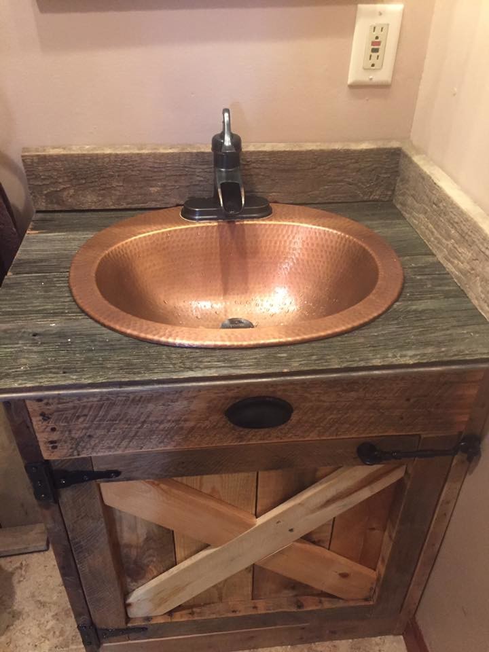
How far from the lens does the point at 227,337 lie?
69 cm

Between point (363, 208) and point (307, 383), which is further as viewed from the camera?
point (363, 208)

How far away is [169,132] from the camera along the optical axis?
0.98m

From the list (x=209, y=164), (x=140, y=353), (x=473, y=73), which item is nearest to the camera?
(x=140, y=353)

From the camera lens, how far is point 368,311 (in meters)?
0.74

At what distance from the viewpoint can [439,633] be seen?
1.04m

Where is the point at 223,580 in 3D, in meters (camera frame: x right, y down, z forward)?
(-0.04, 0.47, 0.99)

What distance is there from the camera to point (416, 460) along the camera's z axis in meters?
0.84

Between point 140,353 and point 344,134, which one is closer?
point 140,353

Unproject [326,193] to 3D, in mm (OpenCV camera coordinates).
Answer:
(158, -257, 1036)

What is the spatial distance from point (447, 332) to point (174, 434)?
15.4 inches

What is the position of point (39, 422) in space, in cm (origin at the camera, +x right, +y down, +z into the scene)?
(-26, 12, 69)

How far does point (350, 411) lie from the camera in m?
0.74

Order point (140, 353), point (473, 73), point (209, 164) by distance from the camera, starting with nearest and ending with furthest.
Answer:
point (140, 353) → point (473, 73) → point (209, 164)

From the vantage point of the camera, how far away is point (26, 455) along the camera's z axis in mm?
733

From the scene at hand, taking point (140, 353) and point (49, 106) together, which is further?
point (49, 106)

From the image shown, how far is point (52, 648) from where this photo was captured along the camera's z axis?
120 centimetres

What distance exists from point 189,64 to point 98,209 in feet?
1.00

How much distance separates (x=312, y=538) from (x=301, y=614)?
252mm

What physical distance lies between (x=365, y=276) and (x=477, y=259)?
17 centimetres

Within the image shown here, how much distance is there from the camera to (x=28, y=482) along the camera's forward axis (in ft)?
4.25

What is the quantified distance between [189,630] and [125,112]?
101 centimetres

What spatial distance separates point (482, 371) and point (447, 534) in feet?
1.26
